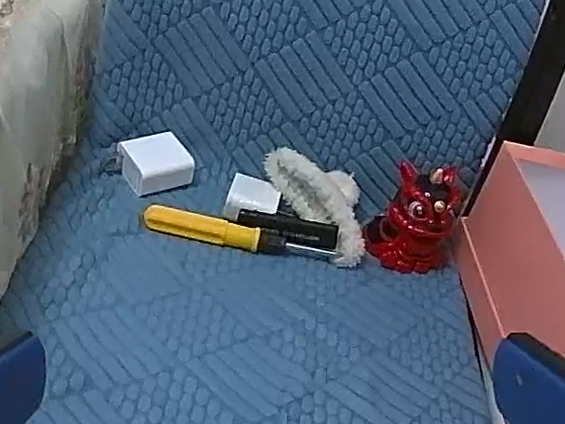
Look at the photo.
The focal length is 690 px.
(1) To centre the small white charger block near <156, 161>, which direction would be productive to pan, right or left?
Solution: Left.
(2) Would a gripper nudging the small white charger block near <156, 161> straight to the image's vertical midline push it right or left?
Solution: Right.
